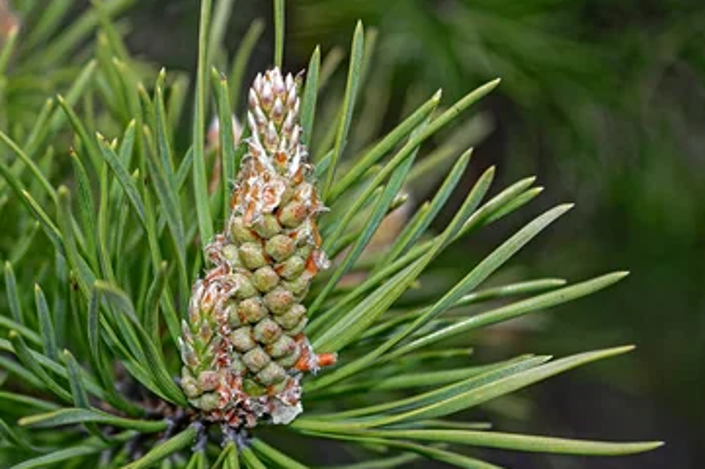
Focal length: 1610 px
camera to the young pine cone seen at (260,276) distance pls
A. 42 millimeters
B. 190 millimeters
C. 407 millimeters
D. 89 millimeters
B
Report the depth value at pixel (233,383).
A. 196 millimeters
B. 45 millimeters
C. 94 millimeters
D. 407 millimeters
A
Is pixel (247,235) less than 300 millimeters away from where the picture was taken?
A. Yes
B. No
A
